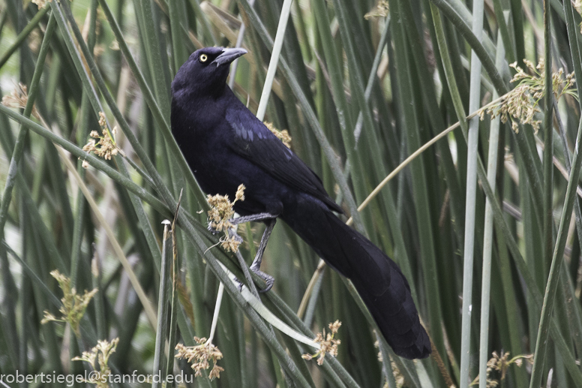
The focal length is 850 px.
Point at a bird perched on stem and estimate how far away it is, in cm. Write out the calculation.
Pixel: (281, 191)
Edges: (175, 76), (430, 351)
Size in pixels = sqrt((430 - 175)**2 + (351 - 76)**2) = 375 px
Actual size ~ 42.3 cm
Depth = focal length * actual size / size in pixels = 850 * 42.3 / 375 = 95.9 cm
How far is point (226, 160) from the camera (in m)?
0.963
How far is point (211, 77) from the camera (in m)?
0.988
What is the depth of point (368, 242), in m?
0.922
